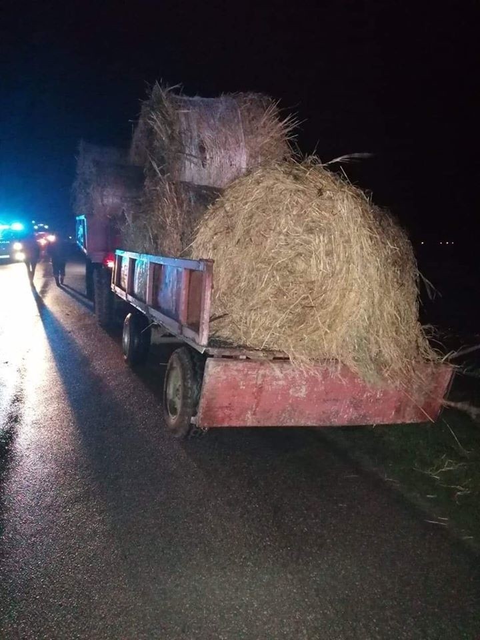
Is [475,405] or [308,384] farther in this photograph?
[475,405]

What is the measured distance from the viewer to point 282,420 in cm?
425

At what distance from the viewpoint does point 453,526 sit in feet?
11.9

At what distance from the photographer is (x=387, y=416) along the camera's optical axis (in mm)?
4496

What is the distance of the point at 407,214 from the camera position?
22.1 metres

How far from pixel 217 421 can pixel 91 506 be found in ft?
3.82

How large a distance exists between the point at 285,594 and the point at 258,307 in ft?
7.24

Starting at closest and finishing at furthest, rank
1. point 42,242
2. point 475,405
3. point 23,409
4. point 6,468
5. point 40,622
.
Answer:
1. point 40,622
2. point 6,468
3. point 23,409
4. point 475,405
5. point 42,242

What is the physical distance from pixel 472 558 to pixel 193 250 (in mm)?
3482

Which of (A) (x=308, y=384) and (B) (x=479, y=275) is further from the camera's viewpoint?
(B) (x=479, y=275)

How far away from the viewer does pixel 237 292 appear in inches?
172

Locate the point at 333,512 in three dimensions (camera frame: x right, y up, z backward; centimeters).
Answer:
(72, -149, -371)

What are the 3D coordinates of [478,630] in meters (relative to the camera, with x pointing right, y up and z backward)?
(1.32, -1.72, -2.65)

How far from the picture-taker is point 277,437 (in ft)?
16.8

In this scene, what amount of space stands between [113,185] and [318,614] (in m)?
7.98

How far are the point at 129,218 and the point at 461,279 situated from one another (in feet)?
57.2

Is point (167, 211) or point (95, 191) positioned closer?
point (167, 211)

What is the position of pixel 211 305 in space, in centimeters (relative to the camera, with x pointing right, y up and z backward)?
(-25, 13, -415)

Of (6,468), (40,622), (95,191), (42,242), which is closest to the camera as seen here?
(40,622)

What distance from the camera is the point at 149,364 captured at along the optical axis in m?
7.51

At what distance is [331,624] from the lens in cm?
262

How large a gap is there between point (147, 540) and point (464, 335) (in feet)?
27.8

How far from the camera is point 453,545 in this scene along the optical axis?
11.1 ft
